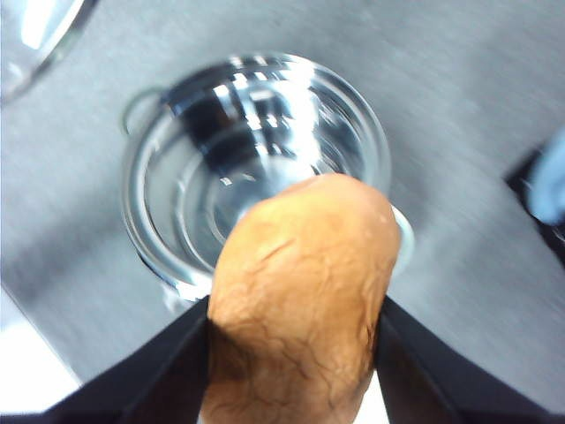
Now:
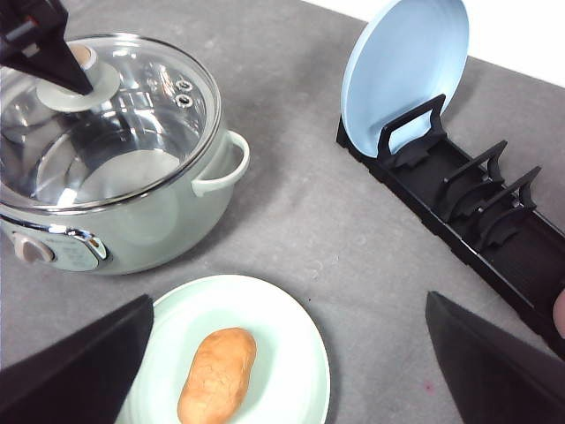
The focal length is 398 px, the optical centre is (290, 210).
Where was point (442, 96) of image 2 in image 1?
out of view
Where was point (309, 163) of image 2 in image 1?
[465, 206]
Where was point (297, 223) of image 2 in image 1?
[439, 284]
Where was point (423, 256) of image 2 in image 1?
out of view
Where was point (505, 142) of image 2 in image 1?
out of view
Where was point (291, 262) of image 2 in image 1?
hidden
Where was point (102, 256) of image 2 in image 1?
hidden
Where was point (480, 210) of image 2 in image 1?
out of view
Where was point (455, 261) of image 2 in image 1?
out of view
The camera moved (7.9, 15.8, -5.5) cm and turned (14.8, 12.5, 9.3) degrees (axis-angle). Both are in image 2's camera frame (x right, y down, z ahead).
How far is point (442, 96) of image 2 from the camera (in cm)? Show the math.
In image 1: out of view, so can't triangulate
Depth ≈ 50.7 cm
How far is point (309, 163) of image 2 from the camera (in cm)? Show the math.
In image 1: (465, 206)
Lens distortion: small
Without the rotation = (465, 206) rotated by (-14.8, -12.5, -9.3) degrees = (377, 287)
Parallax in y = 287 - 163 = 124 px
Pixels from centre = 287 - 210 = 77 px
Depth = (focal length × move down - pixels from centre × move ahead) / parallax = (398 × 15.8 - 77 × (-5.5)) / 124 = (6288.4 - (-423.5)) / 124 = 6711.9 / 124 = 54.1 cm
